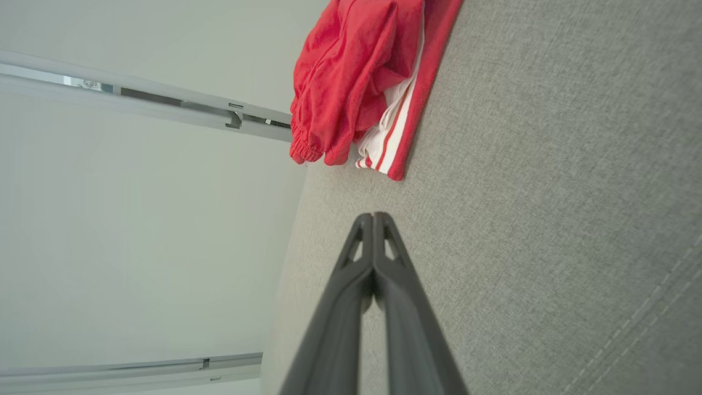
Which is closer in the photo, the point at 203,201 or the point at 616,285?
the point at 616,285

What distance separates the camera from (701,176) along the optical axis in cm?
10.3

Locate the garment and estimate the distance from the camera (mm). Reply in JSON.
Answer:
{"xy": [363, 79], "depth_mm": 226}

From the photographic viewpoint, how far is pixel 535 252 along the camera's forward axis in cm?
15.1

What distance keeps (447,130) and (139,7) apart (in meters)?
0.70

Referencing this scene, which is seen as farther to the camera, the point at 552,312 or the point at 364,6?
the point at 364,6

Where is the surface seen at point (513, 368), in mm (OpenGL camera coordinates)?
(88, -93, -160)

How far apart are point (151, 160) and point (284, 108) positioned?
336 mm

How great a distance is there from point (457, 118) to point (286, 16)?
67.2 centimetres

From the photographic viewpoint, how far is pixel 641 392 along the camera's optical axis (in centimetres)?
12.2

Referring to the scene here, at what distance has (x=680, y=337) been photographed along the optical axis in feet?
0.37

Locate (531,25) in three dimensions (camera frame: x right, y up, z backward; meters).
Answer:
(0.098, 0.093, -0.158)

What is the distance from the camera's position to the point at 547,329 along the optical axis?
14.6 centimetres

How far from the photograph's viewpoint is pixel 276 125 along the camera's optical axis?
833 mm

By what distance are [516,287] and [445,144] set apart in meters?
0.10

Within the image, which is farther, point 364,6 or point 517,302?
point 364,6

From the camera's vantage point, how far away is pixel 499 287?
0.17 metres

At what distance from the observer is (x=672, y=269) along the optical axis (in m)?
0.11
